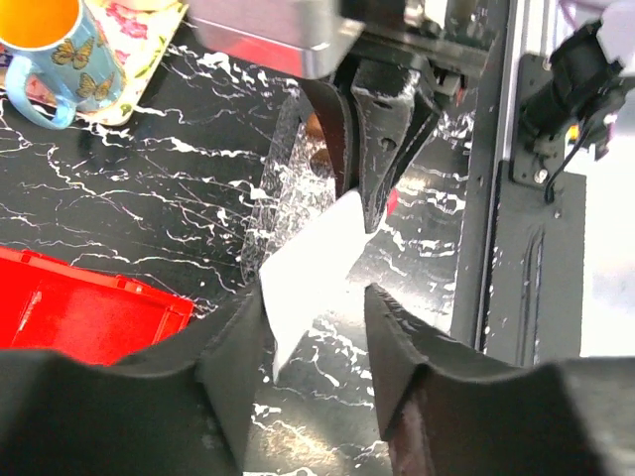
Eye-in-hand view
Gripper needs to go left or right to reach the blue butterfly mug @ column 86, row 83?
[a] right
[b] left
b
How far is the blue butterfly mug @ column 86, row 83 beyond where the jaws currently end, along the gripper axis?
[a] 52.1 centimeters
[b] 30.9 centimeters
b
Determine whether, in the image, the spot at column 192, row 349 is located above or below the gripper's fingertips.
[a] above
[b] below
b
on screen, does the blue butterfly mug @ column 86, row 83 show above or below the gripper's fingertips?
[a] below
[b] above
b
